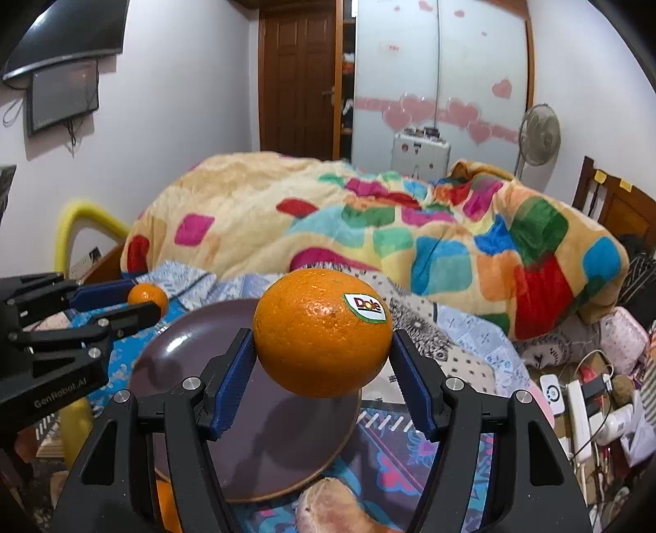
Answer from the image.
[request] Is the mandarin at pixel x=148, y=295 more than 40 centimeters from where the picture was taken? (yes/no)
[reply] No
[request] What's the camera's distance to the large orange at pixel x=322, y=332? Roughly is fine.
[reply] Estimated at 9 centimeters.
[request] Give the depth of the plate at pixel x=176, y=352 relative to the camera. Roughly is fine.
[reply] That's 20 centimeters.
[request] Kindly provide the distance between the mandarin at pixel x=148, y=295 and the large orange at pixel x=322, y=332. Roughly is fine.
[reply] Around 13 centimeters, point to point.
